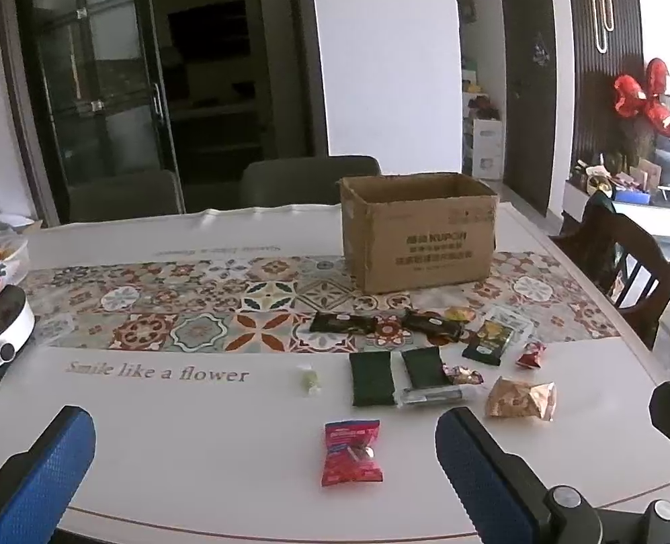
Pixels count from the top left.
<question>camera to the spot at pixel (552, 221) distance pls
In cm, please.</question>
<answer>287.4</answer>
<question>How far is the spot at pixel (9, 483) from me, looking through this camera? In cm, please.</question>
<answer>5.9</answer>
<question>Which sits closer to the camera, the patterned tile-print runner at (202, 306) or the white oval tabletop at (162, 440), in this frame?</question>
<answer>white oval tabletop</answer>
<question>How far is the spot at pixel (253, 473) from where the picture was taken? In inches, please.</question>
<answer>14.4</answer>
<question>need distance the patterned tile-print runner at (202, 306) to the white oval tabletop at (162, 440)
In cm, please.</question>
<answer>27.8</answer>
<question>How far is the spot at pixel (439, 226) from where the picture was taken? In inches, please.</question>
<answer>24.2</answer>
